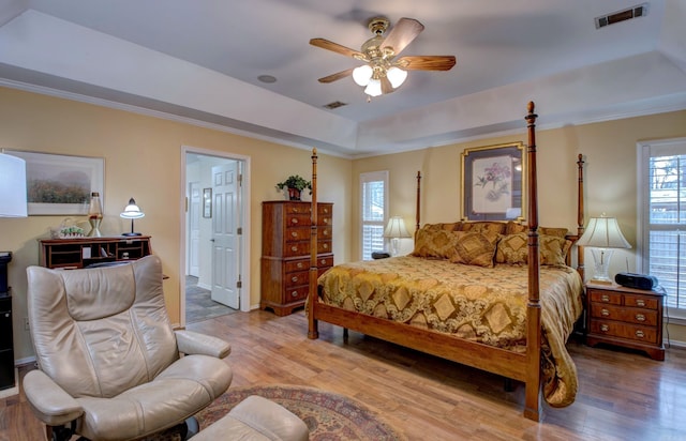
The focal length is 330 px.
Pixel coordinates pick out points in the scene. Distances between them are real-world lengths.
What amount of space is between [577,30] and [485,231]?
227 centimetres

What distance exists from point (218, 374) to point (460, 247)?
3057 mm

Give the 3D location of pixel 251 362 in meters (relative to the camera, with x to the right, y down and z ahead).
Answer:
(-0.86, 1.33, 3.10)

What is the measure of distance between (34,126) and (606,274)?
5891 mm

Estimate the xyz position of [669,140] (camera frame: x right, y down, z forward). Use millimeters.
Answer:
(3412, -835, 3467)

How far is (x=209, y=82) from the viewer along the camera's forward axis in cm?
363

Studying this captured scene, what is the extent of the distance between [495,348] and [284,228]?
9.98 ft

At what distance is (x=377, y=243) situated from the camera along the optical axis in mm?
5938

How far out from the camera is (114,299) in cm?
213

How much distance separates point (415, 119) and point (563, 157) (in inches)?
76.7

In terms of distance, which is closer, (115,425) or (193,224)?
(115,425)

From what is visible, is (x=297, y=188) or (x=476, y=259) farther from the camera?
(x=297, y=188)

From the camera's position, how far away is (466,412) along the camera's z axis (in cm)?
232

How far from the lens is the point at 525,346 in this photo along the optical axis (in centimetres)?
229

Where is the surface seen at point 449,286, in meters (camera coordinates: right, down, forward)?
(0.88, 0.54, 2.74)

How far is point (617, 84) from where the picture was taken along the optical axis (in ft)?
11.0

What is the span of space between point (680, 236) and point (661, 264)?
1.11 feet

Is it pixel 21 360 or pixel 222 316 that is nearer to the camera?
pixel 21 360

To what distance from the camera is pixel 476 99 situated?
4188mm

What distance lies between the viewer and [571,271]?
356 centimetres

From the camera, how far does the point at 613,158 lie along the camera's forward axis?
12.3 ft

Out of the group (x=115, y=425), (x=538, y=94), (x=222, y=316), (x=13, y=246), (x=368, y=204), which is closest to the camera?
(x=115, y=425)

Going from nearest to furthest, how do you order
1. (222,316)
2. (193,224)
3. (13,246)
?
(13,246)
(222,316)
(193,224)
